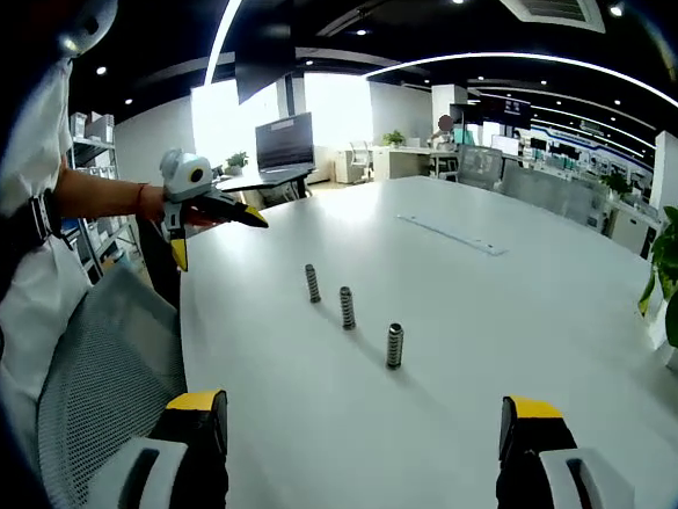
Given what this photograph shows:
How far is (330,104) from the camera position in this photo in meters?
4.270

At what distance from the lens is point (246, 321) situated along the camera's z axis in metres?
0.335

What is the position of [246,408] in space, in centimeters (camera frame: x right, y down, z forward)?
(-10.1, 15.7, 20.7)

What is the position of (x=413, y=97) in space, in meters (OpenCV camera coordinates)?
(1.719, -3.948, 5.017)

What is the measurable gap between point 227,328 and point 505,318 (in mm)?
400

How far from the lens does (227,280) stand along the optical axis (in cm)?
45.3

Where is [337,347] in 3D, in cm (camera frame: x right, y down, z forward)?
(-0.2, 11.0, 27.7)

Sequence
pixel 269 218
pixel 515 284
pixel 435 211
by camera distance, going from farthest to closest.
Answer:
pixel 269 218, pixel 435 211, pixel 515 284

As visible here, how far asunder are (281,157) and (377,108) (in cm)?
475.9

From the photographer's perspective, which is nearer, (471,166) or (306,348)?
(306,348)

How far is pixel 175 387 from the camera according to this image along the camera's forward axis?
0.800ft

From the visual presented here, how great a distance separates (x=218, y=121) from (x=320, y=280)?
4264 millimetres

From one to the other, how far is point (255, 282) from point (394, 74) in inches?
239.50

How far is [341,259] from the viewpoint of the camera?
0.473m

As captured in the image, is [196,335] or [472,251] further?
[472,251]

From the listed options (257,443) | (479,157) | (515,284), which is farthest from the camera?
(479,157)

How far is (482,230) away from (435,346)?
1.399 feet

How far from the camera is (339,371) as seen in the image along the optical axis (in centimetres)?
24.5

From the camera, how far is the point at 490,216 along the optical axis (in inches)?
25.38

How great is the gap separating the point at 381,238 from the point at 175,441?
520 millimetres

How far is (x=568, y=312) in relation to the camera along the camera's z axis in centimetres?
25.6

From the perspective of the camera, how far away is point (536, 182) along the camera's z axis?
770 millimetres

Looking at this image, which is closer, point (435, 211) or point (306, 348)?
point (306, 348)
